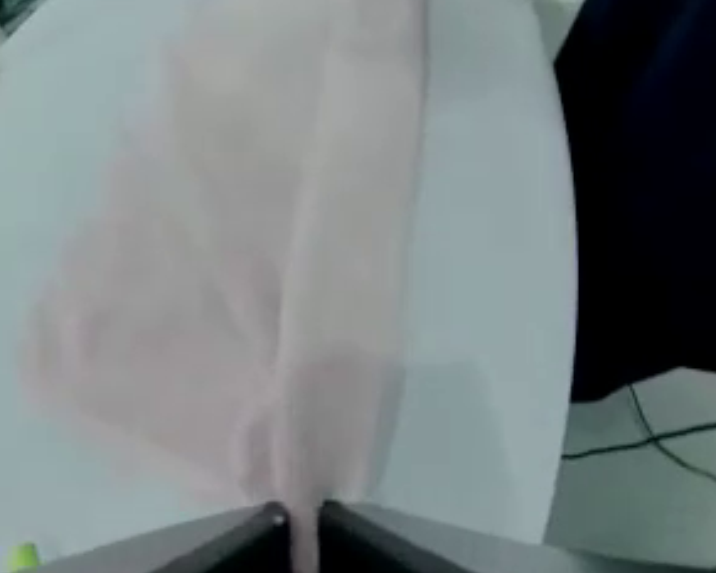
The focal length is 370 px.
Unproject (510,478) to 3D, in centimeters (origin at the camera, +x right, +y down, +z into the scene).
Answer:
(6.3, 7.4, 13.3)

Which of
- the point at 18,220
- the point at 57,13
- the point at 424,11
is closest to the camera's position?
the point at 18,220

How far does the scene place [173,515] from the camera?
12.4 centimetres

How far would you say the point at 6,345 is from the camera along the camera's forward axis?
158mm

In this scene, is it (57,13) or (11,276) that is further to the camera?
(57,13)

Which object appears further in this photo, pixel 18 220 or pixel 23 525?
pixel 18 220

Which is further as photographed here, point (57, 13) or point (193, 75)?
point (57, 13)

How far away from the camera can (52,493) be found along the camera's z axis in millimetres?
124

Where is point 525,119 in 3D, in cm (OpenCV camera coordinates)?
(10.2, -10.1, 21.3)

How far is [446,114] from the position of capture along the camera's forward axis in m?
0.215

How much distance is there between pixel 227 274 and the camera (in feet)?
0.479

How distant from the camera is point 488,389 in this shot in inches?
5.84

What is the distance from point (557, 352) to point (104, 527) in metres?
0.215

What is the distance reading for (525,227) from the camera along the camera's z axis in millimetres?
181

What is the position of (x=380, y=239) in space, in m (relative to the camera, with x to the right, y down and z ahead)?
(0.009, -0.019, 0.154)

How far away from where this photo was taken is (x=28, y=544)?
0.354ft

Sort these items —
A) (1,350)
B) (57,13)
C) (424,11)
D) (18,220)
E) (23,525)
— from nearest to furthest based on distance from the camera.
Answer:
(23,525), (1,350), (18,220), (424,11), (57,13)

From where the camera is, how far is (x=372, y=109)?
17.5cm

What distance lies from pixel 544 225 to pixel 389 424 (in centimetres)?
12.4

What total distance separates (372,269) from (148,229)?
0.128 meters

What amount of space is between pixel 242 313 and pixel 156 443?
2.83 inches

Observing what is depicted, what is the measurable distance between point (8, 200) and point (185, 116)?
0.523 feet

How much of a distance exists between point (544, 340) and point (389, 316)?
2.77 inches
